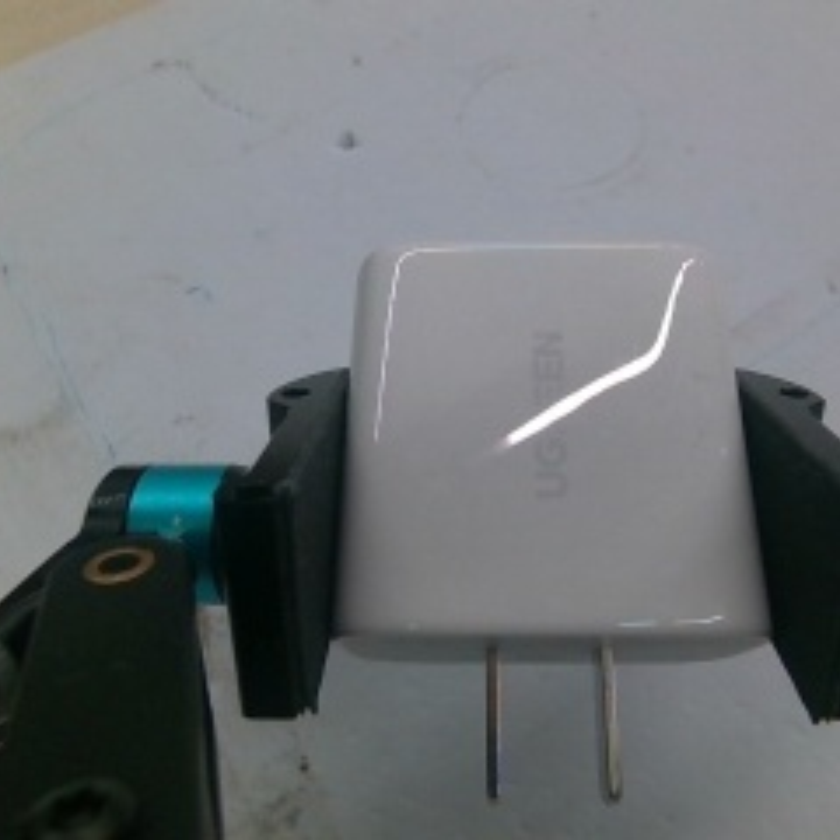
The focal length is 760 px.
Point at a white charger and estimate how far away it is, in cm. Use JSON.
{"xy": [547, 530], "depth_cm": 7.5}
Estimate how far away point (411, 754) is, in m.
0.136
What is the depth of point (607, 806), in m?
0.130
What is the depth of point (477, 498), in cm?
7.6
